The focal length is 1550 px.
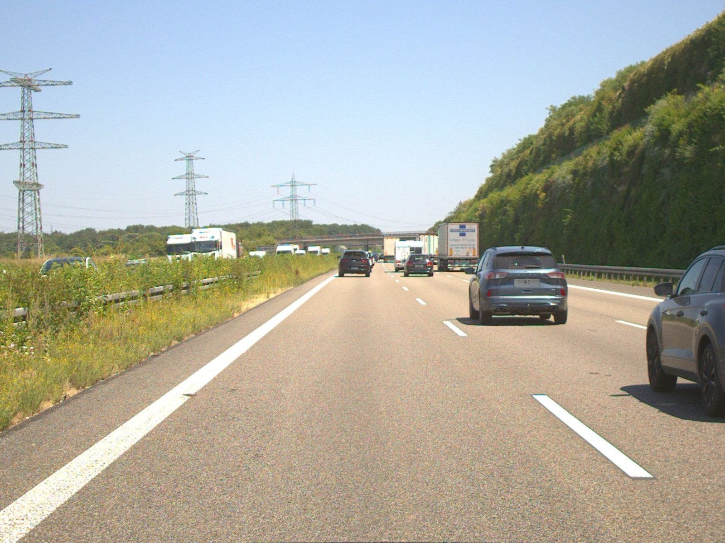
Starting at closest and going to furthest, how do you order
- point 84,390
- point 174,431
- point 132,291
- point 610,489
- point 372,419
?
point 610,489
point 174,431
point 372,419
point 84,390
point 132,291

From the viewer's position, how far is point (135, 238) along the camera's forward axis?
29.0 meters

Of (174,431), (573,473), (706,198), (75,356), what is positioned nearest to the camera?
(573,473)

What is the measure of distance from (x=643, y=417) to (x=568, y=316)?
17.6 meters

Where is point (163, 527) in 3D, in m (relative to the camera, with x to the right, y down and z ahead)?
(-1.11, 1.41, 8.64)

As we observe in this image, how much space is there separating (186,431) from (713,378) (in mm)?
4868

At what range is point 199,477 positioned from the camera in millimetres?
10600

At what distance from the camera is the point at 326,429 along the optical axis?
13.4 meters

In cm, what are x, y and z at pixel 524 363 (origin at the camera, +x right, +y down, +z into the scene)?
(218, 123, 2091)

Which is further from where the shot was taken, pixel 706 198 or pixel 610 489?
pixel 706 198

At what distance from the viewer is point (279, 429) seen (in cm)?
1336

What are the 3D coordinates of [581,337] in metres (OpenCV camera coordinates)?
(3.79, 1.14, 26.91)

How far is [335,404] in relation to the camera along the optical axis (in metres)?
15.5

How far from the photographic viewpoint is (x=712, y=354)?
14.5 metres

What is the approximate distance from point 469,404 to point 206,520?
6957 mm

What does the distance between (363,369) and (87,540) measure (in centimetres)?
1195

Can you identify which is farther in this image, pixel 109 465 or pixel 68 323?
pixel 68 323

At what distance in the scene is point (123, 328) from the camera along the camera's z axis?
22810 millimetres

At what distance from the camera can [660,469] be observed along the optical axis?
427 inches

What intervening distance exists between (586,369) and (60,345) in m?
6.78

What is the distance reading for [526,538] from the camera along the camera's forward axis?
27.1ft

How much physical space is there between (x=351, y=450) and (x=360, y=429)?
1567 mm

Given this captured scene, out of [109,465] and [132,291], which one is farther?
[132,291]
